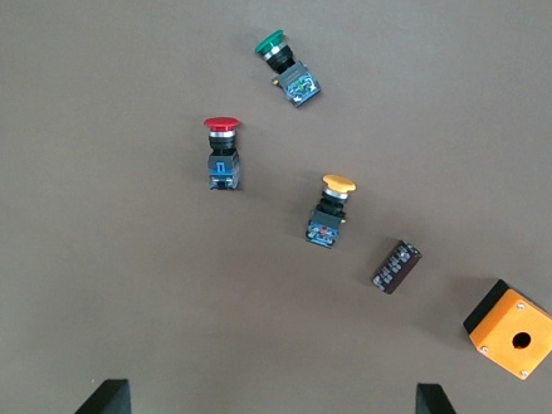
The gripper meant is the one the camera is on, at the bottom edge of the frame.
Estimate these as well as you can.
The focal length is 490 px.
[request] How far do I shift left or right to line up with the green cap?
[reply] To be in line with the green cap, the fingertips should slide 0.020 m to the left.
[request] how much further does the gripper need to advance to be level with the green cap
[reply] The green cap lies ahead of the gripper tips, along the gripper axis, by 0.378 m.
[request] Up or down, and how much, to bring the fingers in line with the green cap in the wrist camera picture?
[reply] In the eye-in-hand camera, the up/down gap between the gripper's aim and the green cap is 0.210 m up.
